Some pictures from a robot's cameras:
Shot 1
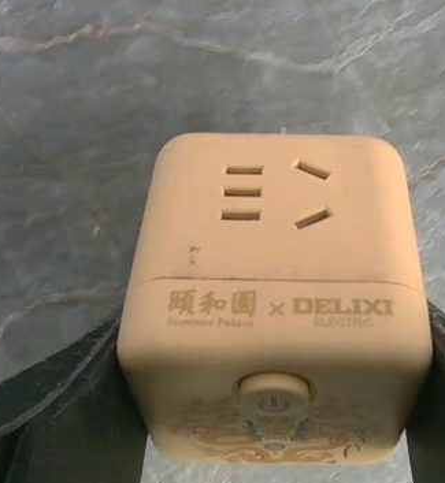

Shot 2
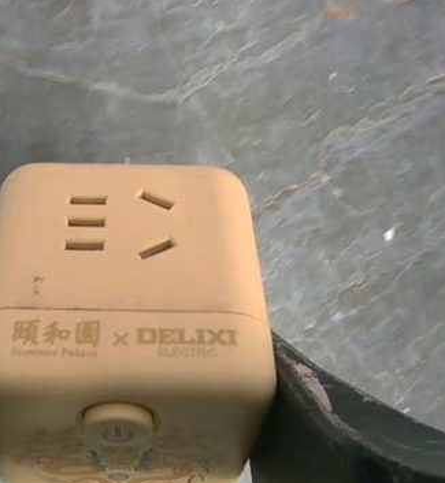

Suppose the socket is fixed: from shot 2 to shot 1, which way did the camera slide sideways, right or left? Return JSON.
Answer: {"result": "left"}
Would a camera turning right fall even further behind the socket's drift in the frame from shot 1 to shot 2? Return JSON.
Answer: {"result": "yes"}
